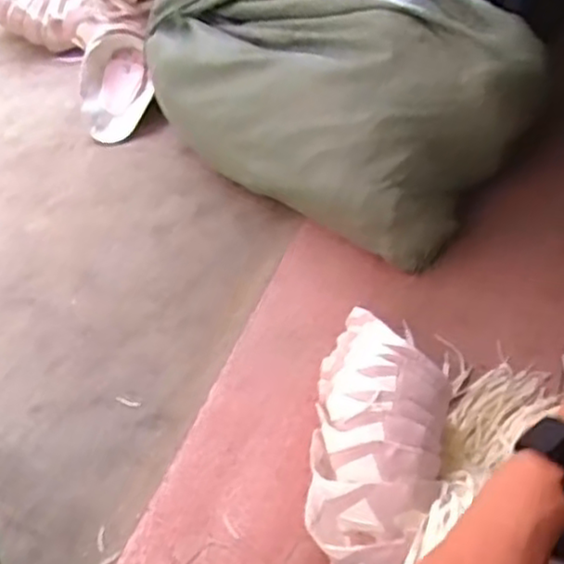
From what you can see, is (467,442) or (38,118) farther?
(38,118)

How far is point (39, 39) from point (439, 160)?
3.692 ft

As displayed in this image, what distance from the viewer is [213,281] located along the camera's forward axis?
1336 millimetres

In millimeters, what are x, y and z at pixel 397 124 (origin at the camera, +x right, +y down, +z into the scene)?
(187, -254, 1124)

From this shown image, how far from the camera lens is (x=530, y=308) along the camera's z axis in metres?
1.25

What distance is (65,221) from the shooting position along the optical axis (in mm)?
1390

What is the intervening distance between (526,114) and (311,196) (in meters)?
0.41

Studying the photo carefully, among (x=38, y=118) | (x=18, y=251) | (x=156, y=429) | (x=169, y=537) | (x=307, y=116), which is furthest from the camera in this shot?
(x=38, y=118)

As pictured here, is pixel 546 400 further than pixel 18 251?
No

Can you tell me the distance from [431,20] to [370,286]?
458mm

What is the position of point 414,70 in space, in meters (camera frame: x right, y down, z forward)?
(0.212, -0.339, 1.112)

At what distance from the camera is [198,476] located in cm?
98.6

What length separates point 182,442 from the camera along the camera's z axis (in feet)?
3.35

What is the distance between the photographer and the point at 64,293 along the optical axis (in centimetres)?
126.9

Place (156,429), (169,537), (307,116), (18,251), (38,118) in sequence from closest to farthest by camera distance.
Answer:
1. (169,537)
2. (156,429)
3. (307,116)
4. (18,251)
5. (38,118)

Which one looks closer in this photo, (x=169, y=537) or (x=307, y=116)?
(x=169, y=537)

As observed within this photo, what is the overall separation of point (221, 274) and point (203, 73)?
1.231 feet

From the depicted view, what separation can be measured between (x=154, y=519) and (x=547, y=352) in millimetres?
733

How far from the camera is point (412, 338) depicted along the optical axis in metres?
1.17

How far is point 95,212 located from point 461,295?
0.72 m

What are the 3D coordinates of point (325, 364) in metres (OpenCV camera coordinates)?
(0.064, 0.122, 1.031)

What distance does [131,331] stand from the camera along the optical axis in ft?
3.82

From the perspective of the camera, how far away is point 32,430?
107.4cm
